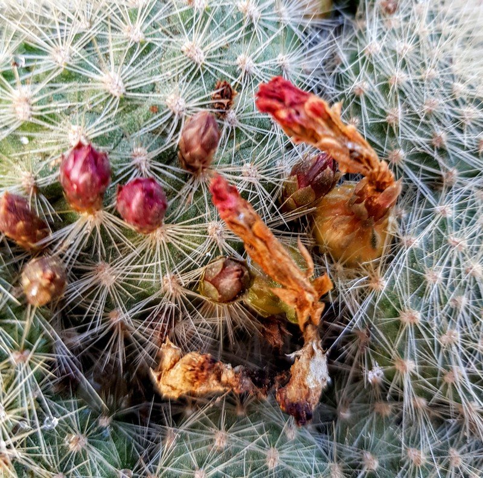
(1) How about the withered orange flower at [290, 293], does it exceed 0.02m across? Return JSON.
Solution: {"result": false}
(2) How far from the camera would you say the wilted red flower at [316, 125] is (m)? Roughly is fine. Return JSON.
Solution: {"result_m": 0.10}
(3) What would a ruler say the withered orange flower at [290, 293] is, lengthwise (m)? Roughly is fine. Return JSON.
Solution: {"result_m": 0.04}
